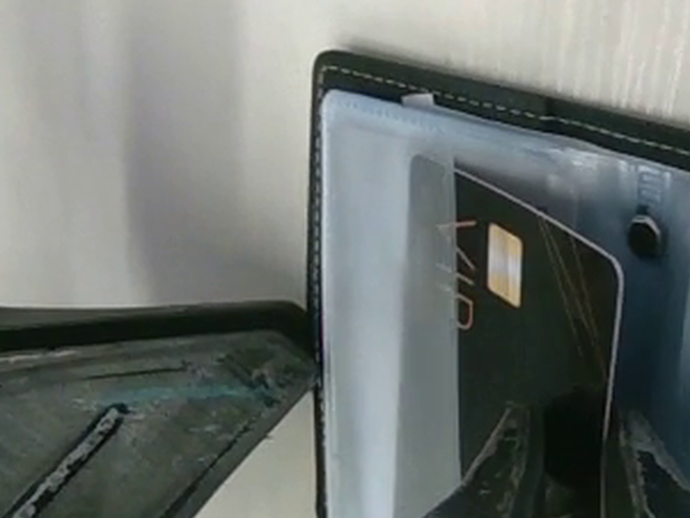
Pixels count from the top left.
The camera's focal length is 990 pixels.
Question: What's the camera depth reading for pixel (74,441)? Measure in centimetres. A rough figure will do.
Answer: around 20 centimeters

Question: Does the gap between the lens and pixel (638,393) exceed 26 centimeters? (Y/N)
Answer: N

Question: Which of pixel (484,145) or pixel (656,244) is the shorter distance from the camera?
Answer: pixel (656,244)

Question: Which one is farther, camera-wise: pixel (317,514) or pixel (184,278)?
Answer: pixel (184,278)

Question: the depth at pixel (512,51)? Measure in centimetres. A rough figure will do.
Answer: around 16 centimeters

